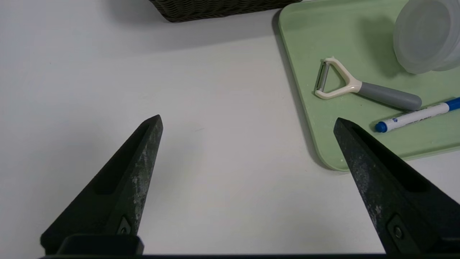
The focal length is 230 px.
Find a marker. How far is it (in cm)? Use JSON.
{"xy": [393, 123], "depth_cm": 30.7}
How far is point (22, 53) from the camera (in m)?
0.339
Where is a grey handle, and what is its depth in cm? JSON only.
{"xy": [401, 100], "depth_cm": 31.4}
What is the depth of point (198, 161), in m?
0.303
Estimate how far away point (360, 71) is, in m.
0.348
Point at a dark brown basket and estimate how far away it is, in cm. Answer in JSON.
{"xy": [178, 10], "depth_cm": 32.8}
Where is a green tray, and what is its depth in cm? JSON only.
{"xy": [340, 29], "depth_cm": 36.8}
